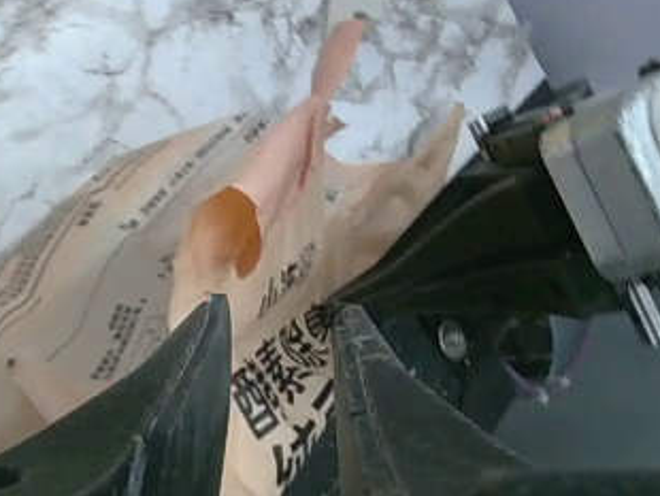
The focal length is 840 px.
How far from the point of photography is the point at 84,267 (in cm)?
31.2

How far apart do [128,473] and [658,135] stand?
0.158 meters

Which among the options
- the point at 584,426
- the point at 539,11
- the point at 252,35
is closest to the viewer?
the point at 252,35

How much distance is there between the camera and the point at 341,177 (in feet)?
1.193

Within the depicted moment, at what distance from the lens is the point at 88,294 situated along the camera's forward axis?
1.003 ft

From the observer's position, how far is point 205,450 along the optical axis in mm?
120

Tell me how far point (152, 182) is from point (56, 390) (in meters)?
0.095

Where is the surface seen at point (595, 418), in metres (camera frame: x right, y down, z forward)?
(0.230, 0.147, 0.732)

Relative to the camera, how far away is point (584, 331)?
2.443ft

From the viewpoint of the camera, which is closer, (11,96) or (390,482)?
(390,482)

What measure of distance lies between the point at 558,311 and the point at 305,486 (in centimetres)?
26.2

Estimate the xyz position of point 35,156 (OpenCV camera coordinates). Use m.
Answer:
(-0.145, -0.045, 0.405)

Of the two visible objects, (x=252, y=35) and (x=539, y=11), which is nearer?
(x=252, y=35)

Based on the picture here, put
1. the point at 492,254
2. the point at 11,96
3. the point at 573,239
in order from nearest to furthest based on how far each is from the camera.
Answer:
the point at 573,239, the point at 492,254, the point at 11,96

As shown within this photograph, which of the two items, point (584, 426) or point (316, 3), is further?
point (584, 426)

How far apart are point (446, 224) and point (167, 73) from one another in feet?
0.811

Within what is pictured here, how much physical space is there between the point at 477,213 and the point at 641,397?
0.603 metres

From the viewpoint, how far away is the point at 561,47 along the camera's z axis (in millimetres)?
846

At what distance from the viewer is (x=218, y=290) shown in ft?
0.800

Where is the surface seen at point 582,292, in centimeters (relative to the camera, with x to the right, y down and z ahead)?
(7.6, 1.3, 25.4)

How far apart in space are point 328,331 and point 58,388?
3.97 inches

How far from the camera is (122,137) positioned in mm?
444

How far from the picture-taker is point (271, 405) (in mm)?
274
